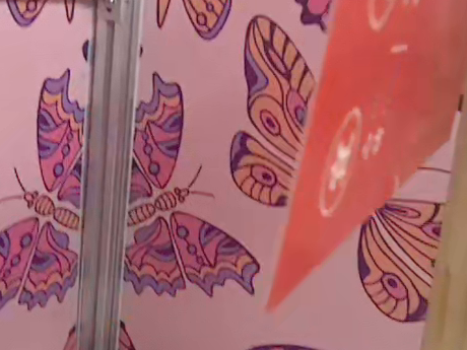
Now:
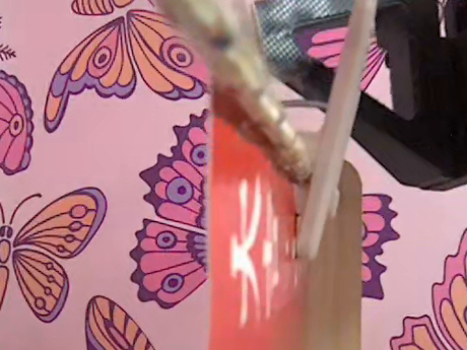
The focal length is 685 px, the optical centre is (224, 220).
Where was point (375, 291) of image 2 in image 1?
out of view
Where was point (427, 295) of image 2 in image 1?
out of view
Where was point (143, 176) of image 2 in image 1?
out of view
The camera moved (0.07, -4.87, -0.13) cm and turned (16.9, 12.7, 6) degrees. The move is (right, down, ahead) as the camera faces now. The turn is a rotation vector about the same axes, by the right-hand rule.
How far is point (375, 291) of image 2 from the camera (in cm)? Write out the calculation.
Match in image 1: out of view, so can't triangulate
Estimated depth ≈ 58.0 cm
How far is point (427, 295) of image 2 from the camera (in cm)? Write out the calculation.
Match in image 1: out of view, so can't triangulate
Estimated depth ≈ 57.1 cm
